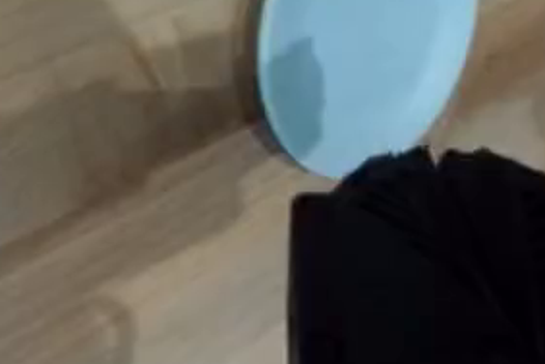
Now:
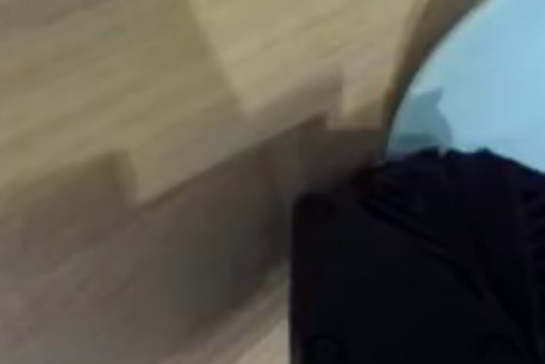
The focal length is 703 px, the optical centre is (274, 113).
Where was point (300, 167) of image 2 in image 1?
[174, 58]
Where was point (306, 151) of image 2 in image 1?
[178, 45]
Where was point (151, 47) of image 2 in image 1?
out of view
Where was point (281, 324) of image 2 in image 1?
[177, 200]
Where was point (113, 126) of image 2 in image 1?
out of view
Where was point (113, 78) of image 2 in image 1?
out of view
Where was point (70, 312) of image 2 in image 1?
out of view
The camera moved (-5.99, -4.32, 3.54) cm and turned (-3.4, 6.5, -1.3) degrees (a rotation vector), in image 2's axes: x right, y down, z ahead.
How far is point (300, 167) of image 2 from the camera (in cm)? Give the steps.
In image 1: (174, 58)
Lens distortion: small
Corrected for the turn = (174, 58) rotated by (3.4, -6.5, 1.3) degrees = (92, 11)
Shift in x = 92 - 300 = -208 px
Pixels from centre = 92 - 274 = -182 px
Depth = (focal length * move right - pixels from centre * move ahead) / shift = (703 * (-5.99) - (-182) * 3.54) / (-208) = (-4210.97 - (-644.28)) / (-208) = -3566.69 / (-208) = 17.1 cm
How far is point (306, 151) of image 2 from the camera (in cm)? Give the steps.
In image 1: (178, 45)
Lens distortion: small
Corrected for the turn = (178, 45) rotated by (3.4, -6.5, 1.3) degrees = (96, -3)
Shift in x = 96 - 306 = -210 px
Pixels from centre = 96 - 274 = -178 px
Depth = (focal length * move right - pixels from centre * move ahead) / shift = (703 * (-5.99) - (-178) * 3.54) / (-210) = (-4210.97 - (-630.12)) / (-210) = -3580.85 / (-210) = 17.1 cm
